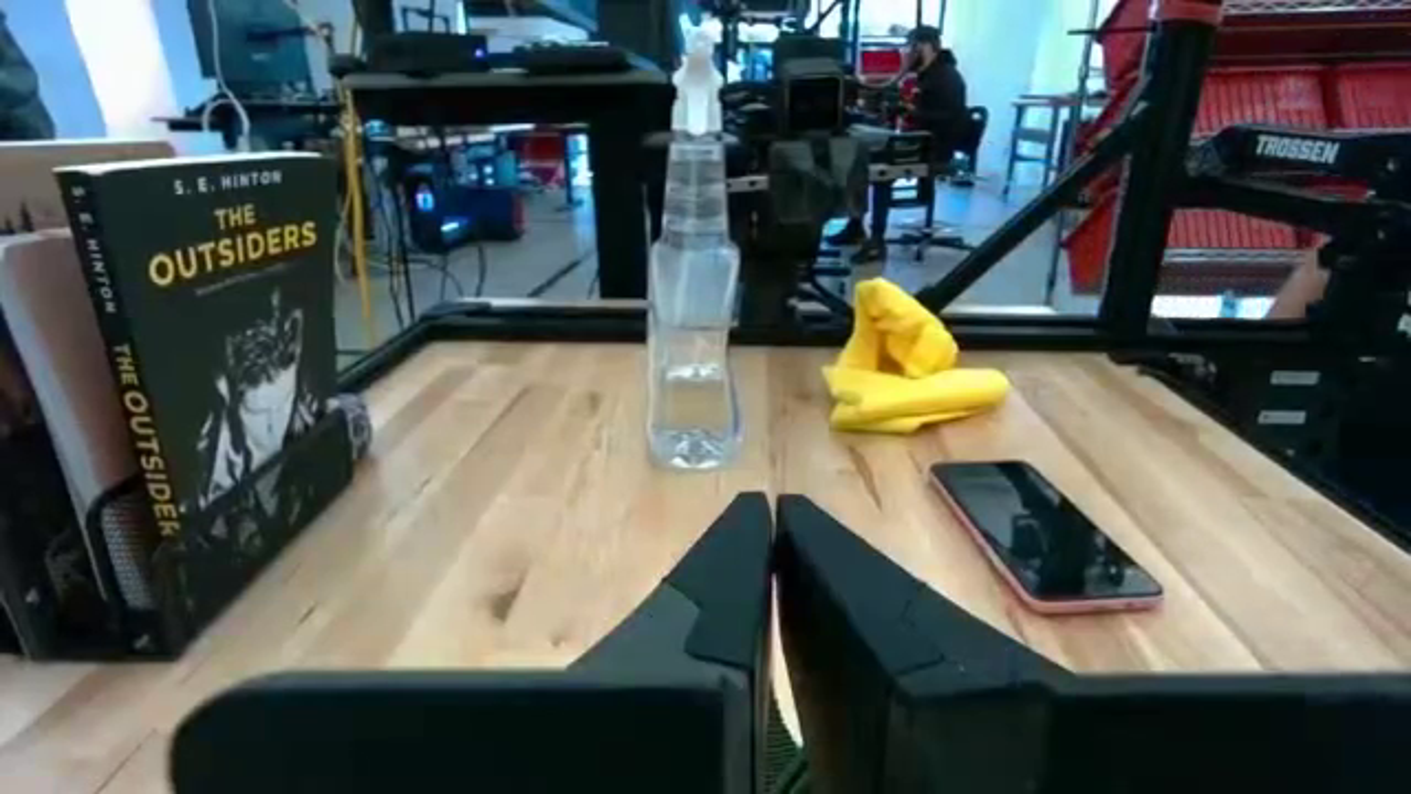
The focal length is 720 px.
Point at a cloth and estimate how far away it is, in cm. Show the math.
Position in the image: (898, 387)
Edge pixels: (856, 431), (942, 328)
Apparent size = √((942 - 856)² + (431 - 328)²) = 134 px
True size ≈ 10.9 cm
Depth = focal length × true size / apparent size = 720 × 10.9 / 134 = 58.6 cm
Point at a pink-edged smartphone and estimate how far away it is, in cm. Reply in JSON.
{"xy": [1070, 572], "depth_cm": 37.9}
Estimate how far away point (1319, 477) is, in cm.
47.1
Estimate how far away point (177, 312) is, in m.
0.314
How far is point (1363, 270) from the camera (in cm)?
69.9
